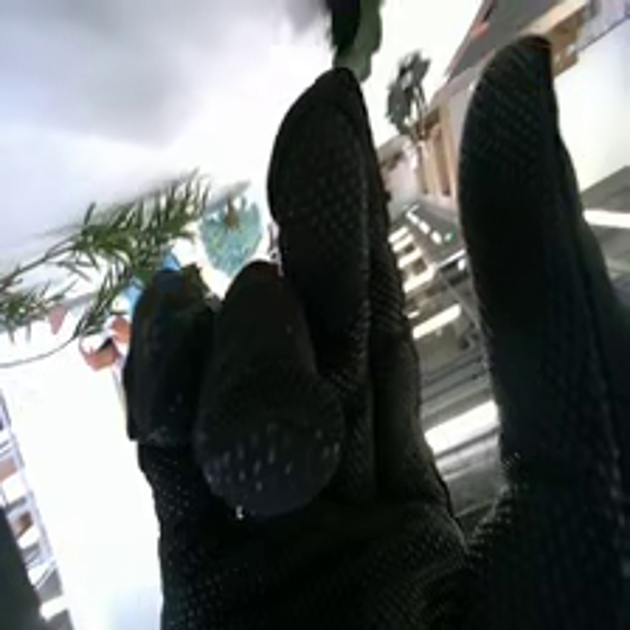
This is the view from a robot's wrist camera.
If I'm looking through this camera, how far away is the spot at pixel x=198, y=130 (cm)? 11.9 cm
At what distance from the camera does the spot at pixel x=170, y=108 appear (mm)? 98 mm
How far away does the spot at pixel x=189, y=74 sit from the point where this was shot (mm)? 90 mm
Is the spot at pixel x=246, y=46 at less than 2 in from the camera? No
